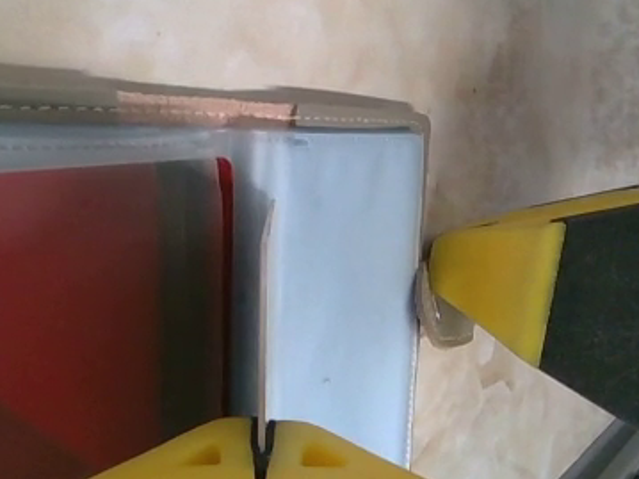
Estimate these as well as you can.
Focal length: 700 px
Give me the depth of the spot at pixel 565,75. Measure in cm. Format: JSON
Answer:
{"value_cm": 27.6}
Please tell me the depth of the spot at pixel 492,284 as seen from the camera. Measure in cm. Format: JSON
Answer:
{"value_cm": 17.8}
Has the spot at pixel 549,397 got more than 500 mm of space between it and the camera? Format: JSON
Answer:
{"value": false}
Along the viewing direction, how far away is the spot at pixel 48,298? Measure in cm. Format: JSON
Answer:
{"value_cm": 10.1}
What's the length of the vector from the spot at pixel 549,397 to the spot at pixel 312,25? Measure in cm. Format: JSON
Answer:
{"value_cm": 21.1}
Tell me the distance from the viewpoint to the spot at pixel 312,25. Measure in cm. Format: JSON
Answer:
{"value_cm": 15.0}
